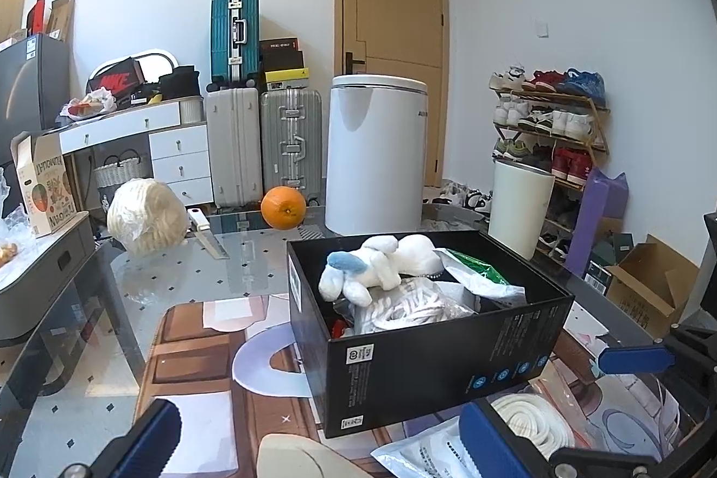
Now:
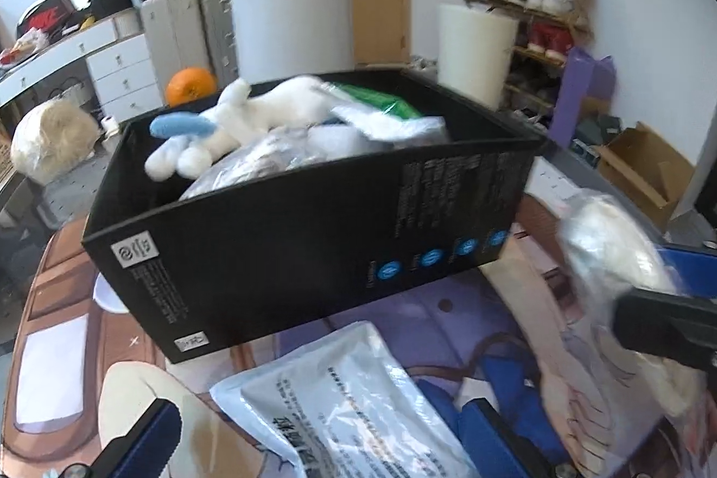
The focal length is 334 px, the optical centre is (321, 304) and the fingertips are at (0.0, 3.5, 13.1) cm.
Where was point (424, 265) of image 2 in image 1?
[498, 379]
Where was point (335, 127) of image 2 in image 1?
[451, 283]
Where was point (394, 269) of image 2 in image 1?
[482, 382]
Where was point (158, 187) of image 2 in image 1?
[323, 304]
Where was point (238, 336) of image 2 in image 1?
[377, 422]
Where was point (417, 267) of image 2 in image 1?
[494, 380]
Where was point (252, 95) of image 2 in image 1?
[394, 249]
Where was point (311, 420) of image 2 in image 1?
[440, 472]
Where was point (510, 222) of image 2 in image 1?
[550, 350]
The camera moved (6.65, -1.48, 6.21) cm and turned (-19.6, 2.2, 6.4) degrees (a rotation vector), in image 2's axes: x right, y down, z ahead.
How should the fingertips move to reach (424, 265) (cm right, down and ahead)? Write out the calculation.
In image 1: (498, 379)
Lens distortion: too large to triangulate
Depth by eye ~ 14.4 cm
Right of the camera ~ 4.6 cm
Down from the camera ~ -1.7 cm
From the fingertips = (right, down, depth) - fingertips = (4.6, -1.7, 14.4) - (0.0, 3.5, 13.1) = (4.6, -5.2, 1.3) cm
Between the fingers? no
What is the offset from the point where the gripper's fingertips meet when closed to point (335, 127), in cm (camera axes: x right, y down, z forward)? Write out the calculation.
In image 1: (451, 283)
Lens distortion: too large to triangulate
Depth by eye ~ 13.6 cm
Right of the camera ~ 0.6 cm
Down from the camera ~ -8.0 cm
From the fingertips = (right, down, depth) - fingertips = (0.6, -8.0, 13.6) - (0.0, 3.5, 13.1) = (0.6, -11.5, 0.5) cm
Between the fingers? no
